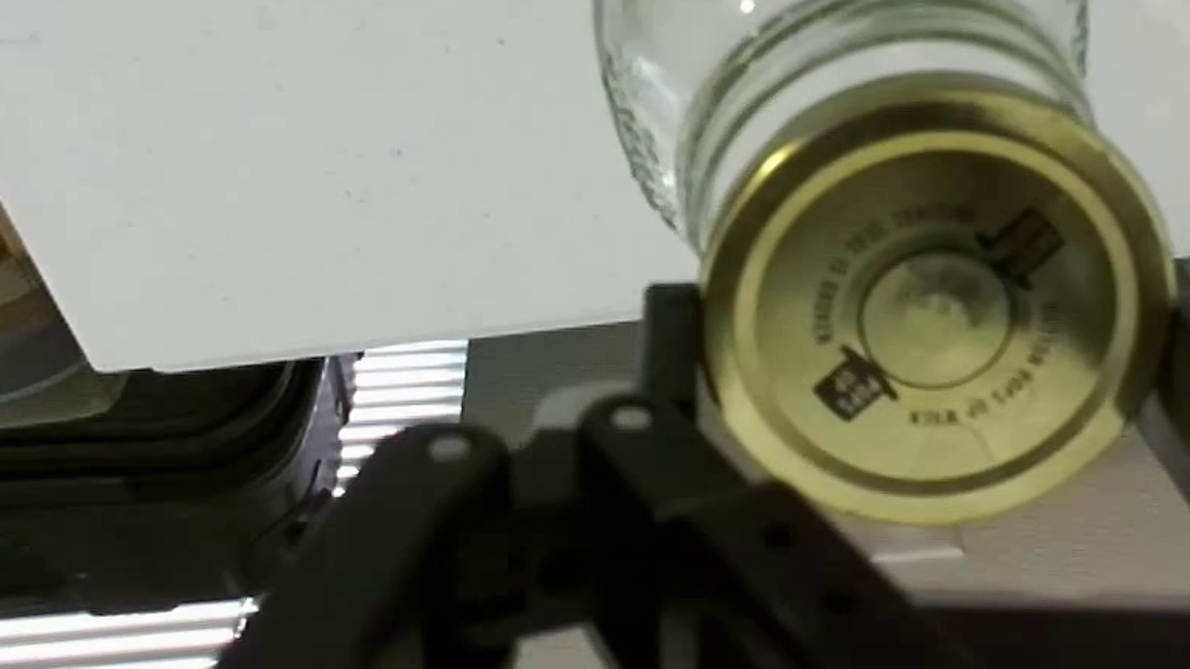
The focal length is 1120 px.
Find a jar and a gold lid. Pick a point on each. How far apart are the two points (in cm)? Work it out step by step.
Jar: at (841, 5), depth ≈ 17.6 cm
Gold lid: at (936, 270), depth ≈ 15.6 cm
Gap across the image ≈ 4.2 cm
Depth gap = 17.6 - 15.6 = 2.0 cm
Straight-line distance = √(gap across the image² + depth gap²) = √(4.2² + 2.0²) = 4.7 cm
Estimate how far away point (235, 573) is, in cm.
76.6
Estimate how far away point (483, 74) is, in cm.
33.6
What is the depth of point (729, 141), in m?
0.171
